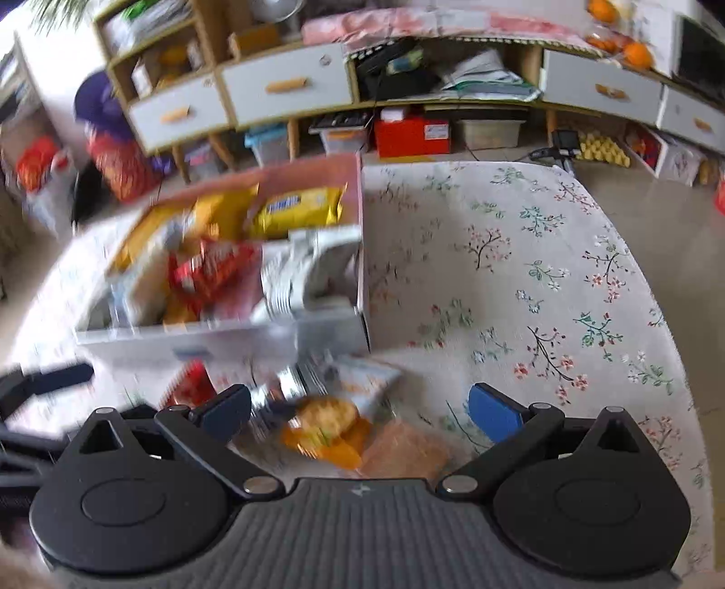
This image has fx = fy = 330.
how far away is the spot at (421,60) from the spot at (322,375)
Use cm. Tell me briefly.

The spot at (322,375) and the spot at (421,60) are 85cm apart.

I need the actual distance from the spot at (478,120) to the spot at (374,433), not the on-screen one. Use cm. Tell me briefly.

The segment joining the spot at (478,120) and the spot at (374,433) has a length of 97cm.

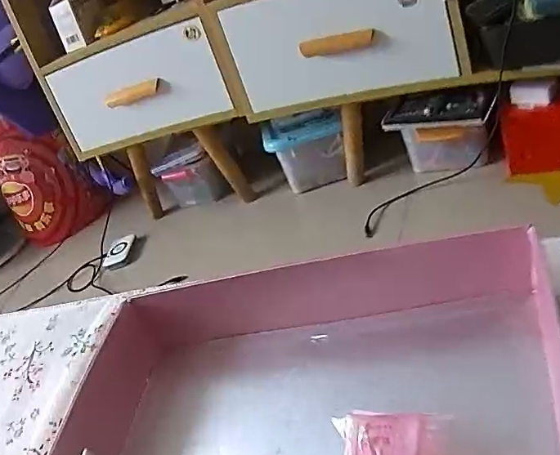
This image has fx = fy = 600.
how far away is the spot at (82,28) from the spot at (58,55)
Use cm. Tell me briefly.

The spot at (58,55) and the spot at (82,28) are 10cm apart.

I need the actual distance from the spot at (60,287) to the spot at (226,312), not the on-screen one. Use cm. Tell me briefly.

The segment joining the spot at (60,287) and the spot at (226,312) has a length of 95cm.

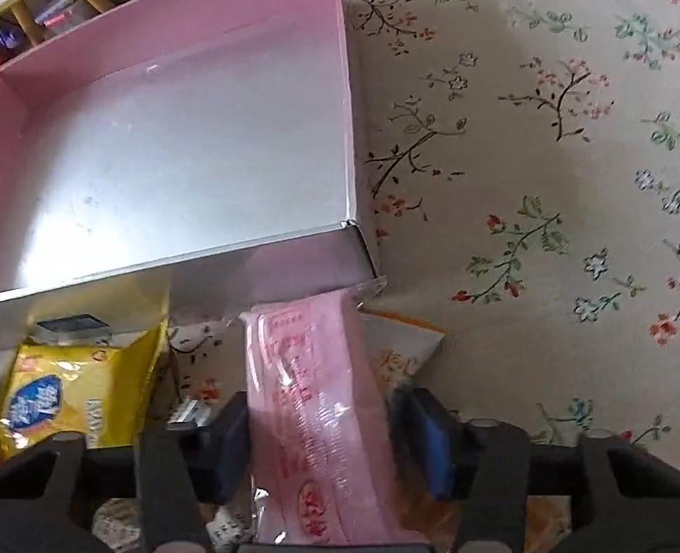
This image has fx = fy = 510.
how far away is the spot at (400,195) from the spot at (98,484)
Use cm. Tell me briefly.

The spot at (98,484) and the spot at (400,195) are 15cm apart.

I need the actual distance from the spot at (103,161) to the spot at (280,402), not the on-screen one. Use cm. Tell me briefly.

The segment joining the spot at (103,161) and the spot at (280,402) has a length of 19cm.

